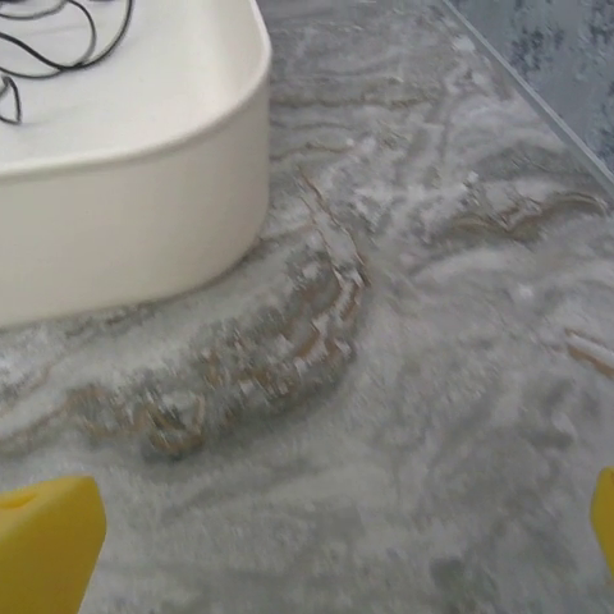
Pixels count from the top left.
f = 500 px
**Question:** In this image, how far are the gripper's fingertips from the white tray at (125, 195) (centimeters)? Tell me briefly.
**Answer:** 9.8 cm from the fingertips.

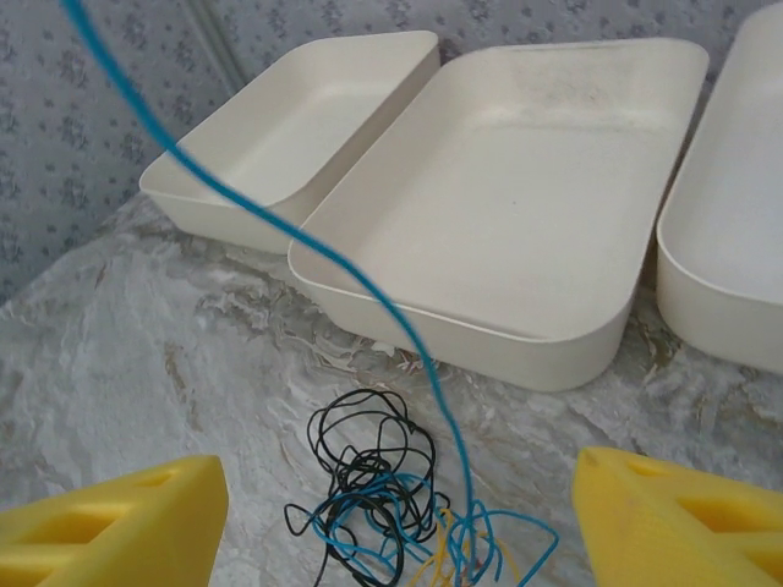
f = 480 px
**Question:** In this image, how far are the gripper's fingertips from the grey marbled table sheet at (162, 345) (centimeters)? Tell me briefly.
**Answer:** 43.6 cm from the fingertips.

